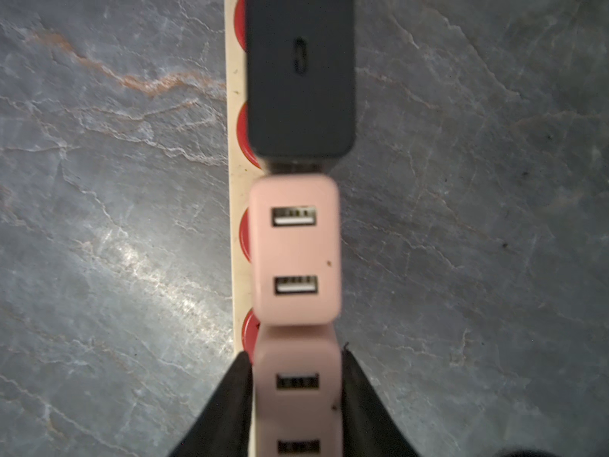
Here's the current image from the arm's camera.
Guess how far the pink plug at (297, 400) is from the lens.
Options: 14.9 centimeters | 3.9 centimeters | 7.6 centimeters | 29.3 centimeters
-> 7.6 centimeters
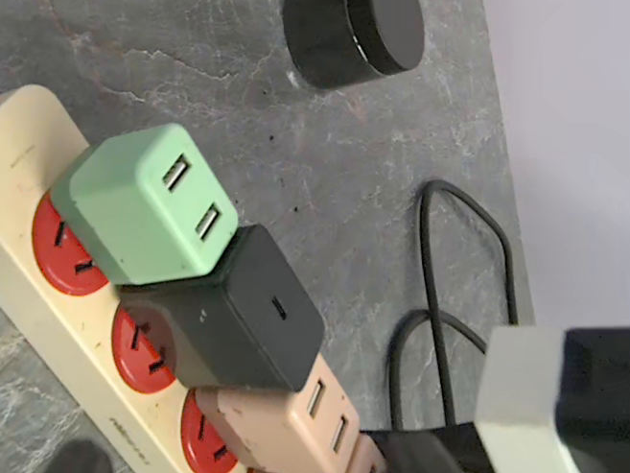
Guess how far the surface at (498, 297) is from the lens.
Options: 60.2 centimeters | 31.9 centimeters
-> 60.2 centimeters
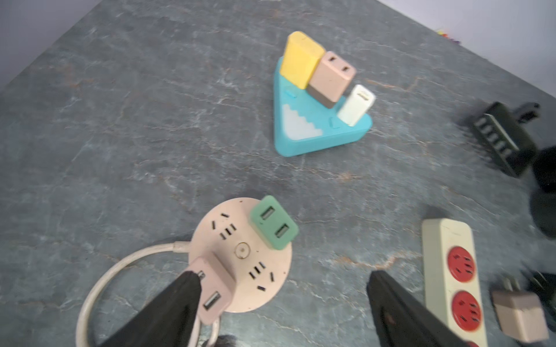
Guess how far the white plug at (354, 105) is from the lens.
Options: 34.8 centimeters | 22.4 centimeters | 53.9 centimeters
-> 22.4 centimeters
